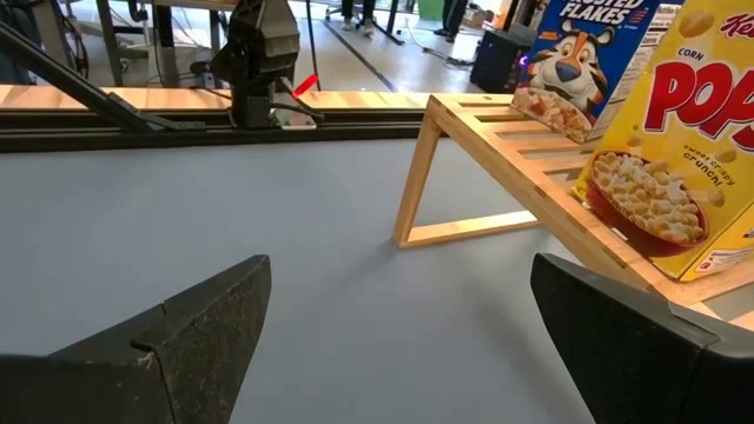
Q1. In the approach direction, what's the distance between the fingertips and the yellow box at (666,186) in millimeters? No need to be exact.
A1. about 72 millimeters

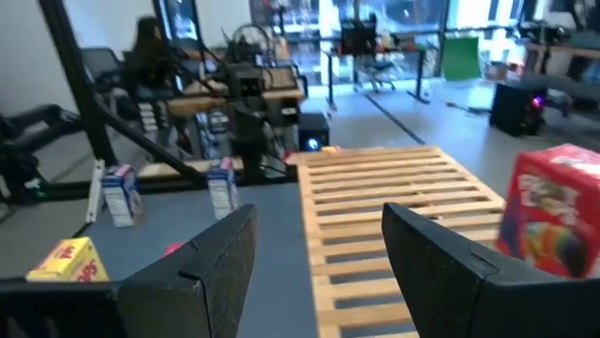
Q2. In the approach direction, what's the distance between the fingertips and the red box at (548,236) in millimeters? No need to be exact.
A2. about 92 millimeters

